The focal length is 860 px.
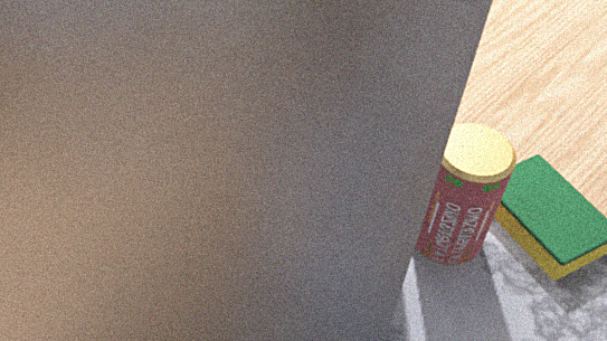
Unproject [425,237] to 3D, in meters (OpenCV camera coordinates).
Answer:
(0.108, 0.060, 0.773)

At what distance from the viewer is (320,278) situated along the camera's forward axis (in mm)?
312

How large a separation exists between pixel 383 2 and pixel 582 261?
0.626 metres

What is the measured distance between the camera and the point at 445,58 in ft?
0.746

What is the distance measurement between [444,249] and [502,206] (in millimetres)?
82

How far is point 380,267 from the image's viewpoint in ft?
0.980

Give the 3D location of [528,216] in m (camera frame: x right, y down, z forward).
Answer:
(0.203, 0.042, 0.797)

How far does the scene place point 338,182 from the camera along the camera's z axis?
272 mm

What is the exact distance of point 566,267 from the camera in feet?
2.547

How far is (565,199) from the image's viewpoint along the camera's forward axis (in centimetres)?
81.4

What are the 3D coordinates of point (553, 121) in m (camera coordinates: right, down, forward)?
(0.261, -0.051, 0.927)

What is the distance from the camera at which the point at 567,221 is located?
797mm

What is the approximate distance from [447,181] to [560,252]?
0.454 ft

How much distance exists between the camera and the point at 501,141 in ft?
2.382

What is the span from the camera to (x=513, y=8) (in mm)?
1051
